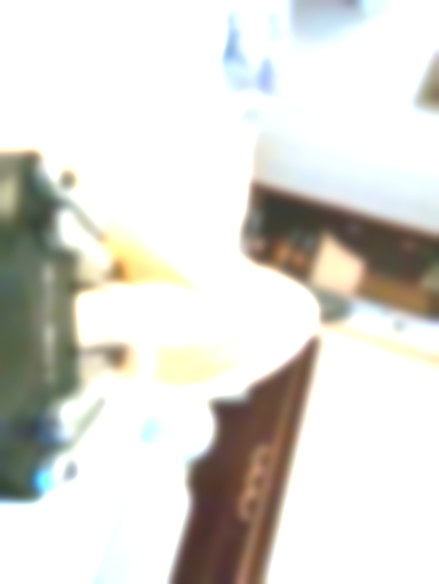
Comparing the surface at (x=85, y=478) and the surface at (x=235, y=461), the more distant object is the surface at (x=235, y=461).
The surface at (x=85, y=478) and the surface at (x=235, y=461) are 3.8 feet apart.
